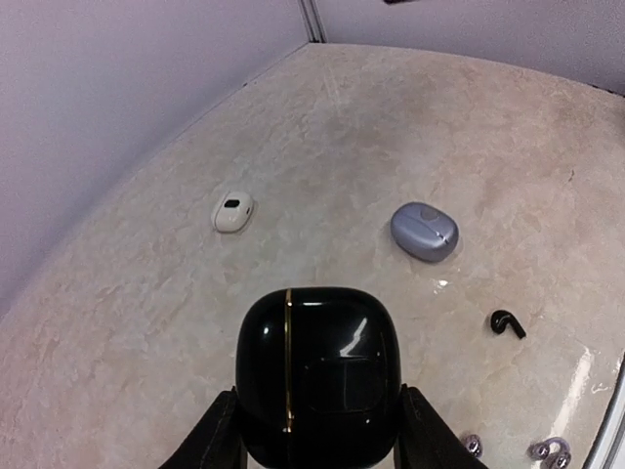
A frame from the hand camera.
What's the camera's distance to the point at (583, 165)?
Answer:
around 30.3 centimetres
If I'm looking through this camera, how far away is the point at (482, 226)?
Answer:
around 29.6 centimetres
Let me know whether the point at (413, 337) is farther from the camera than 11 centimetres. True or false?
Answer:
true
